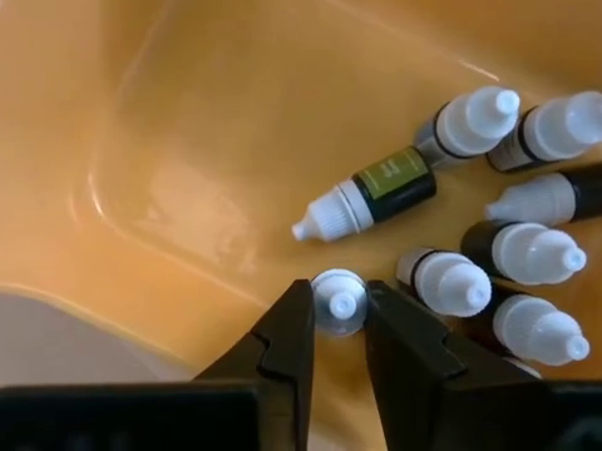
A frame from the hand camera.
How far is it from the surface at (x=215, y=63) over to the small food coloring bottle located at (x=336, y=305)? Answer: 100 millimeters
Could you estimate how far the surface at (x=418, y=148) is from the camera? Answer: 138 millimeters
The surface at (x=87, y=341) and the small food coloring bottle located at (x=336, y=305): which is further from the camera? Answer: the surface at (x=87, y=341)
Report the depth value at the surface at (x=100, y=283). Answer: 114 millimeters
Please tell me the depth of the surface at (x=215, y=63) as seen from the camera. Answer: 145 millimeters
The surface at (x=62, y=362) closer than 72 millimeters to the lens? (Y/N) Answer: N
